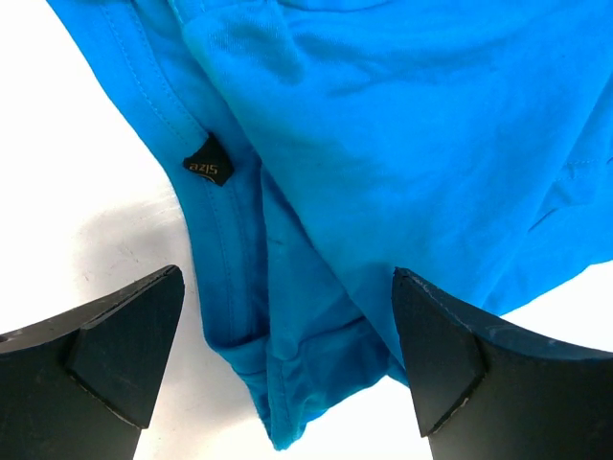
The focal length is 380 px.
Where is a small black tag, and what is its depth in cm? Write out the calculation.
Location: (212, 163)
Endpoints: (198, 150), (227, 178)
Span in pixels = √((227 - 198)² + (178 - 150)²) = 40 px
Physical span ≈ 1.5 cm
Distance = focal length · physical span / span in pixels = 380 · 1.5 / 40 = 14.2 cm
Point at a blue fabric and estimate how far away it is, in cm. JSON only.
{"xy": [426, 136], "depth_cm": 14.8}
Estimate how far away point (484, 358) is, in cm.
7.4
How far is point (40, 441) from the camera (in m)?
0.07
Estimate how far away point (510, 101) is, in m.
0.15
